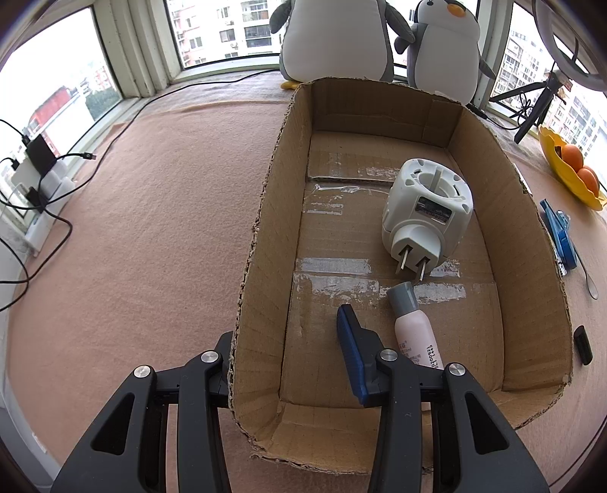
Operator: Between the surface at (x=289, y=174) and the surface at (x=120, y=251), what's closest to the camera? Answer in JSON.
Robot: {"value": "surface at (x=289, y=174)"}
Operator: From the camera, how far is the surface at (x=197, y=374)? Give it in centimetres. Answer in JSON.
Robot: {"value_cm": 6.6}
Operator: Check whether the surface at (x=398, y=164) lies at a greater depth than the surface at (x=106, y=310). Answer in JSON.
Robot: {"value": true}
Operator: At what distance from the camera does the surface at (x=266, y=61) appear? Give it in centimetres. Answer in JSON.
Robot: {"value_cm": 35.7}
